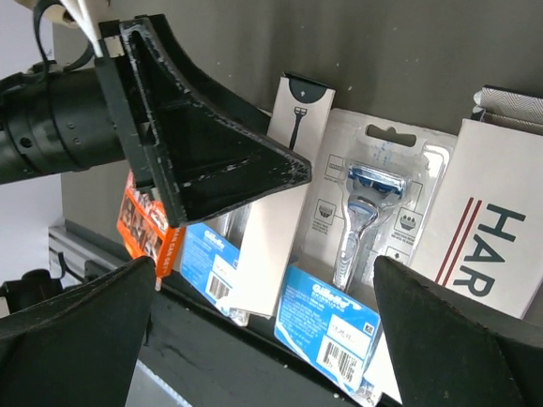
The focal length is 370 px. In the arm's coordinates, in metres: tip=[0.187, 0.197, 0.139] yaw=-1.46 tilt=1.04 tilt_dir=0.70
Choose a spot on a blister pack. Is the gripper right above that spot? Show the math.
Blister pack: at (357, 239)
Where the gripper would land: (398, 233)
Error right in the picture ≈ -0.026 m
Error up in the picture ≈ -0.006 m
Picture right, in the arm's axes = (cos(yaw), sin(yaw)) = (cos(-1.46), sin(-1.46)) = (0.111, -0.994)
Picture up, in the arm's axes = (-sin(yaw), cos(yaw)) = (0.994, 0.111)
Move = error right × picture right + error up × picture up = -0.026 × (0.111, -0.994) + (-0.006) × (0.994, 0.111) = (-0.009, 0.025) m
Target = tip + move = (0.187, 0.197) + (-0.009, 0.025) = (0.178, 0.222) m
Length of the move = √((-0.009)² + 0.025²) = 0.027 m
Lined up (within 0.02 m)? 0.027 ≥ 0.02, so no
